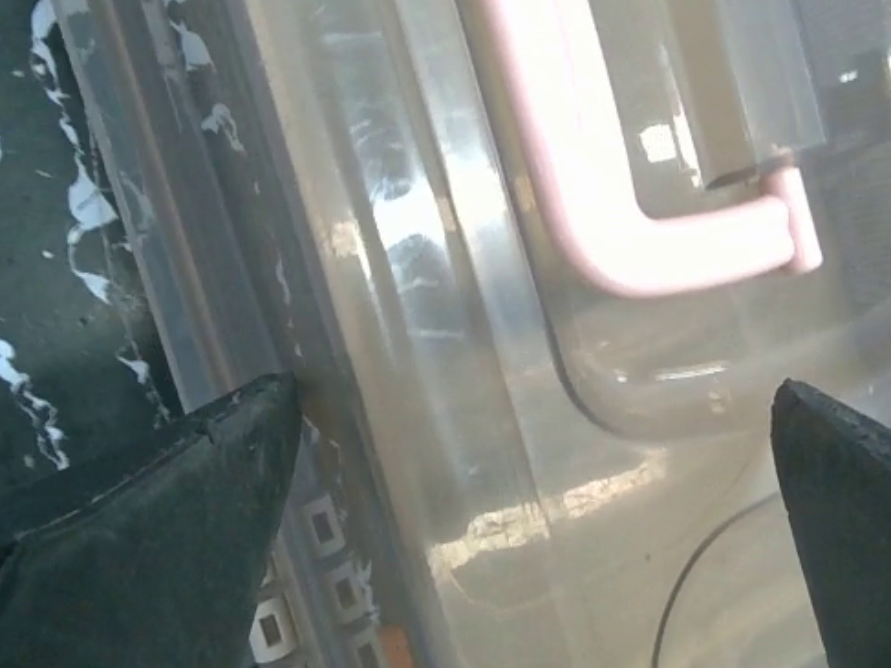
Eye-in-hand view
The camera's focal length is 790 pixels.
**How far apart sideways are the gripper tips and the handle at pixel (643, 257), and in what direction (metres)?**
Right 0.020 m

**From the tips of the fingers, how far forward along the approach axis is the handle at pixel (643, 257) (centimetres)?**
About 1.6 cm

